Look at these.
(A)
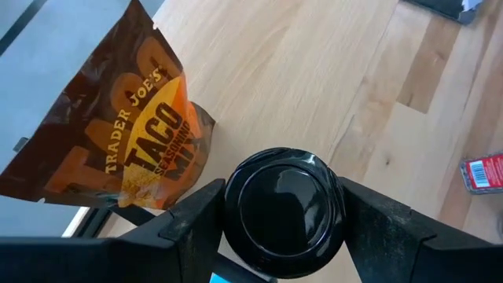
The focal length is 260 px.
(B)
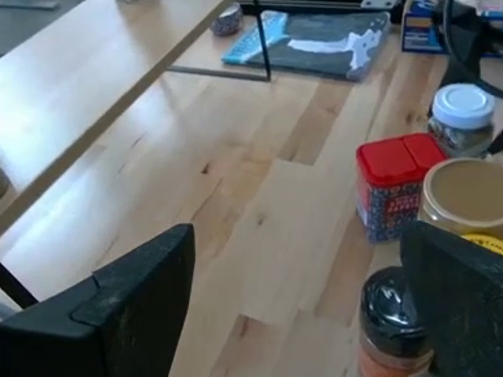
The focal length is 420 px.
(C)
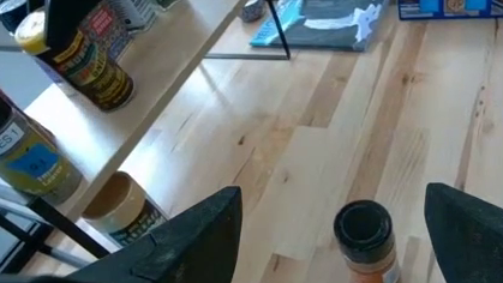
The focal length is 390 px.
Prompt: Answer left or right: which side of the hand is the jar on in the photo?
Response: left

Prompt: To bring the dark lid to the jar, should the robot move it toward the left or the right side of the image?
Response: left

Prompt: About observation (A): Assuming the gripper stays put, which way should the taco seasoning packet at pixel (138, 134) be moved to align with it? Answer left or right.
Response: right

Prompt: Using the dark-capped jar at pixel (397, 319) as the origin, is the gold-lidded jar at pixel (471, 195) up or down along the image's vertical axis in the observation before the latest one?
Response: up

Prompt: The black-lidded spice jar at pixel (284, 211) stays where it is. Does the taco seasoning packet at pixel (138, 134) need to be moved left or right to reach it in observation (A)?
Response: right

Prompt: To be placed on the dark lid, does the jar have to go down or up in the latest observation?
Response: down

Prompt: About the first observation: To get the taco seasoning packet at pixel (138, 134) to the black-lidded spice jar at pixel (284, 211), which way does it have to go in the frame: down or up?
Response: down

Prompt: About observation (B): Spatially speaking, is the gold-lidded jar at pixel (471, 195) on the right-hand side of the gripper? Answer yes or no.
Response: yes

